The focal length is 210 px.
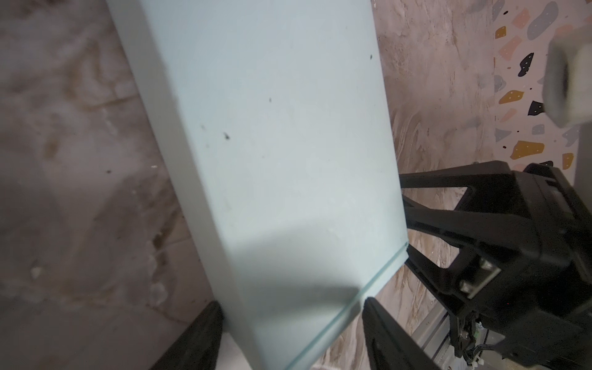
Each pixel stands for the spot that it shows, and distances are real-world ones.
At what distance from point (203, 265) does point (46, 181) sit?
0.191 ft

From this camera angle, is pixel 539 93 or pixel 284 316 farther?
pixel 539 93

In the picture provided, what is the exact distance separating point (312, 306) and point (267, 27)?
98 millimetres

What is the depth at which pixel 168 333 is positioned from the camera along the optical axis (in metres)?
0.09

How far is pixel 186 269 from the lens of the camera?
0.300 ft

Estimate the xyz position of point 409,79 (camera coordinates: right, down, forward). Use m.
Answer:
(0.122, -0.112, 0.218)

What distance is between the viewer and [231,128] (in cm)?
6.5

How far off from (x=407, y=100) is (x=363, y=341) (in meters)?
0.22

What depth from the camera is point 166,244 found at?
0.09 meters

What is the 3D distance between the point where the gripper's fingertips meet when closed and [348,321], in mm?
26

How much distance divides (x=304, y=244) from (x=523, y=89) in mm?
718

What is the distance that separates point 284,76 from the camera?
7.6 centimetres

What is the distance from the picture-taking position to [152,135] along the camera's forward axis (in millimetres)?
84

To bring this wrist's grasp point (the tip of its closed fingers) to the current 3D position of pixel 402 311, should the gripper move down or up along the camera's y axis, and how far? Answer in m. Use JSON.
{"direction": "down", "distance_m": 0.061}

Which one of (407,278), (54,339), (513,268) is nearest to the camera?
(54,339)

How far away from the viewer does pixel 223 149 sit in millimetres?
64

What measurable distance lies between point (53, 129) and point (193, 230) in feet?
0.17

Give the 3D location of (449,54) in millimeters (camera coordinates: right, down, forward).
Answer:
(218, -182, 289)

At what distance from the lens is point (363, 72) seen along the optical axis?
101 millimetres

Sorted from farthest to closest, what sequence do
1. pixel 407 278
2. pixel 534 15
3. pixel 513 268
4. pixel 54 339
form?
1. pixel 534 15
2. pixel 407 278
3. pixel 513 268
4. pixel 54 339

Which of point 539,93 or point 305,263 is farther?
point 539,93

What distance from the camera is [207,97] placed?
61 millimetres

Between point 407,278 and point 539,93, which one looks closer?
point 407,278

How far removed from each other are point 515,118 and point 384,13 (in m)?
0.56

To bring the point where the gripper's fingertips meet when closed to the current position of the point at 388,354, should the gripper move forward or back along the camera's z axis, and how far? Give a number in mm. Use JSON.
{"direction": "back", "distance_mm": 25}

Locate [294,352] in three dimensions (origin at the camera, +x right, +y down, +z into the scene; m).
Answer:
(0.001, 0.057, 0.080)

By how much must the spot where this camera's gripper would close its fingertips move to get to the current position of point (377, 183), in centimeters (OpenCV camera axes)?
(4.4, -5.6, 1.3)
